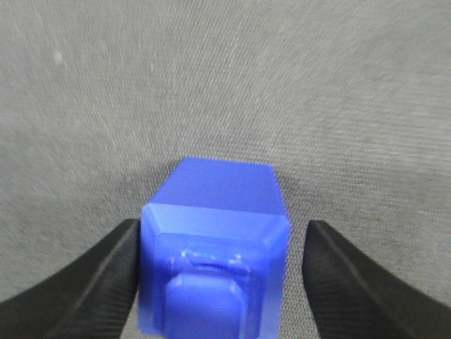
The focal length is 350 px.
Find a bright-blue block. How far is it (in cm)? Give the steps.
Position in the image: (215, 224)
Edges: (141, 247), (287, 251)
Size in pixels = √((287 − 141)² + (251 − 247)²) = 146 px
Real size ≈ 4.7 cm
Depth = focal length × real size ÷ size in pixels = 350 × 4.7 ÷ 146 = 11.3 cm
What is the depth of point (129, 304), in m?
0.102
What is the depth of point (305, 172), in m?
0.179
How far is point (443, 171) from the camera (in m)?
0.174
